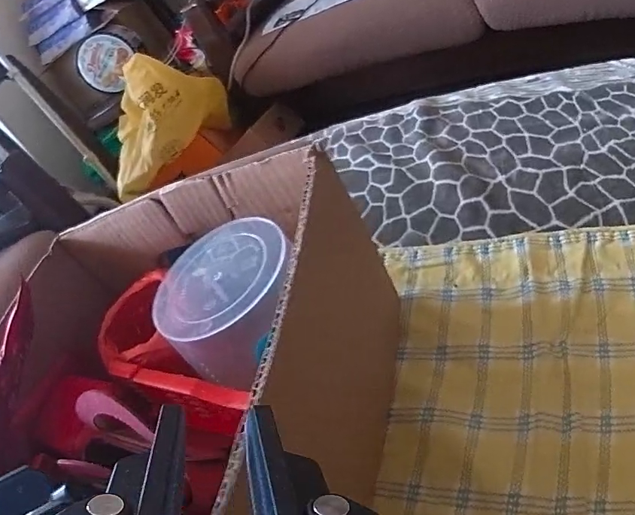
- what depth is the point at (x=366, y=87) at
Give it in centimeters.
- The point at (x=366, y=87) sits about 101.8 cm away.
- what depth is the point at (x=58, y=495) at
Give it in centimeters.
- The point at (x=58, y=495) sits about 15.2 cm away.
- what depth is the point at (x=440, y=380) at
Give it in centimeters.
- The point at (x=440, y=380) sits about 27.2 cm away.
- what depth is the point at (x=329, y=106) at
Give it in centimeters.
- The point at (x=329, y=106) sits about 109.1 cm away.
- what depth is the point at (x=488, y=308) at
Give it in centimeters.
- The point at (x=488, y=308) sits about 29.3 cm away.
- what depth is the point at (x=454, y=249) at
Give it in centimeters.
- The point at (x=454, y=249) sits about 34.1 cm away.
